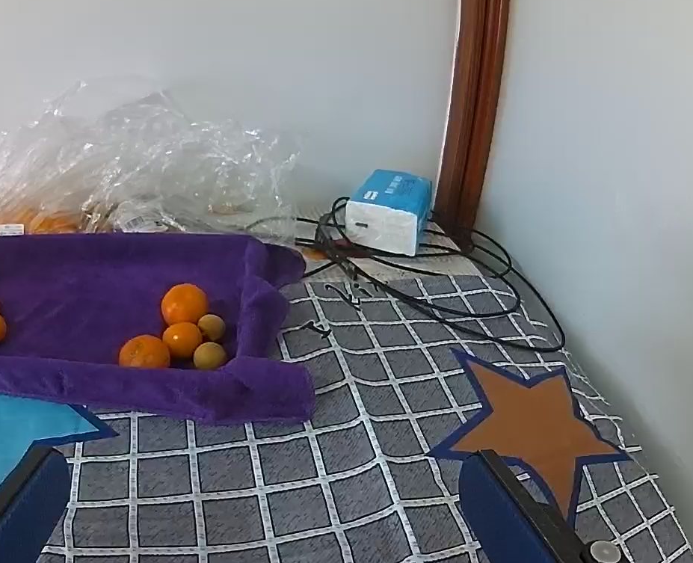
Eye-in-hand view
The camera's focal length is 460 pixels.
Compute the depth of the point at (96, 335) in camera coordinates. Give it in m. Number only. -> 0.37
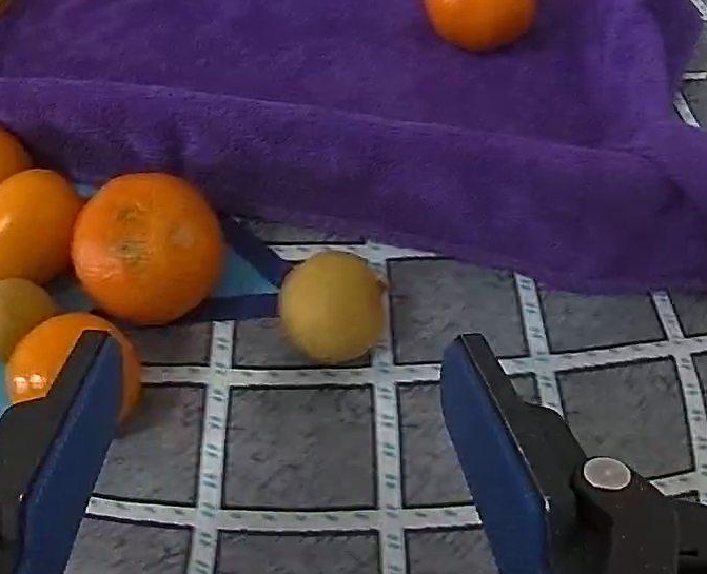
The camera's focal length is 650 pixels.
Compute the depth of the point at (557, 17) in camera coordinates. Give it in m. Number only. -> 0.25
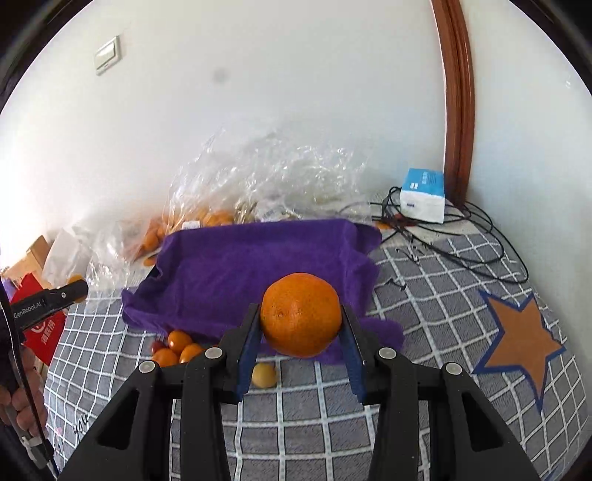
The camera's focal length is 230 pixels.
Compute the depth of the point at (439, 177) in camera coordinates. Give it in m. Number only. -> 0.40
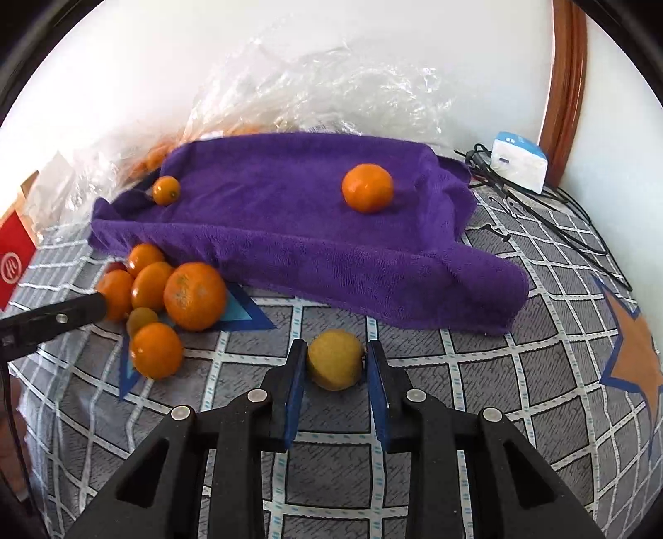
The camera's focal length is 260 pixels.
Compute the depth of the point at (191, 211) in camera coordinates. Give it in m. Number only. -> 0.22
